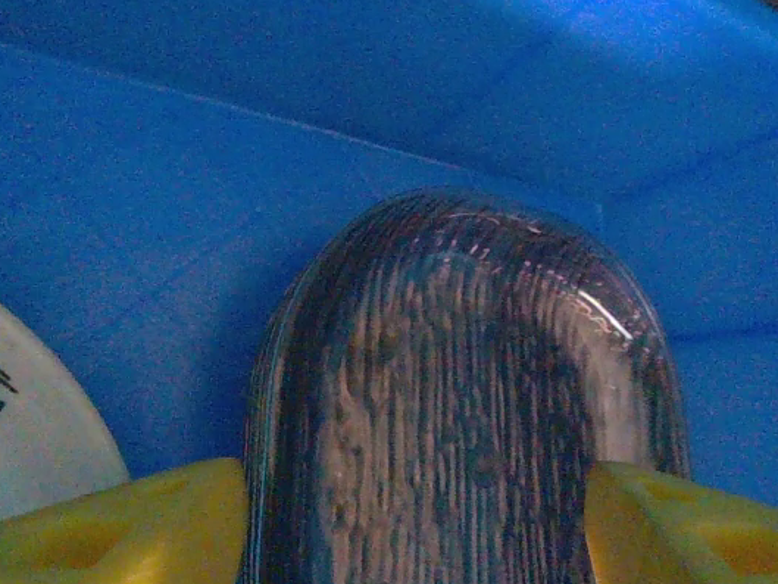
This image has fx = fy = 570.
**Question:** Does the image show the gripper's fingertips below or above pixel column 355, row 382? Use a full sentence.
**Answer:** The gripper's fingertips appear below pixel column 355, row 382 in the image.

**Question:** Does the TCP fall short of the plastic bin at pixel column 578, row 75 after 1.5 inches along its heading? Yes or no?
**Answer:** Yes.

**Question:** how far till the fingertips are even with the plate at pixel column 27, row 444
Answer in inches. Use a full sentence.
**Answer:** Ignoring sideways offset, the plate at pixel column 27, row 444 is ahead of the fingertips along the gripper's axis by 0.2 inches.

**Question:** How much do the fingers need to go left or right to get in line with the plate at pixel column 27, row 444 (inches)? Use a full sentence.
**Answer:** In the left-right direction, the plate at pixel column 27, row 444 is displaced from the claw by 2.6 inches to the left.

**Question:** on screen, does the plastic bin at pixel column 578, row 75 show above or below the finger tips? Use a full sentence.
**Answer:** The plastic bin at pixel column 578, row 75 appears above the finger tips in the frame.

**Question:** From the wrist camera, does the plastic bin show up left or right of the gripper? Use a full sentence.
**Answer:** Aligning the TCP with the plastic bin requires a shift to the right.

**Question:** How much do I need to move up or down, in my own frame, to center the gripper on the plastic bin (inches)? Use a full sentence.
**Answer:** The up/down move of the end effector in its own frame that lines it up with the plastic bin is 2.1 inches up.

